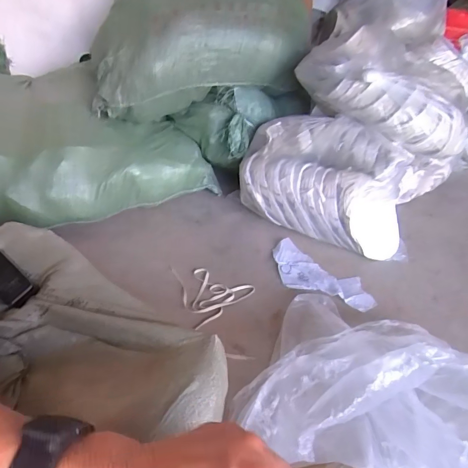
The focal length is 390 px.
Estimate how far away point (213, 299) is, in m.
0.970
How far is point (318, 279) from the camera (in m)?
0.958
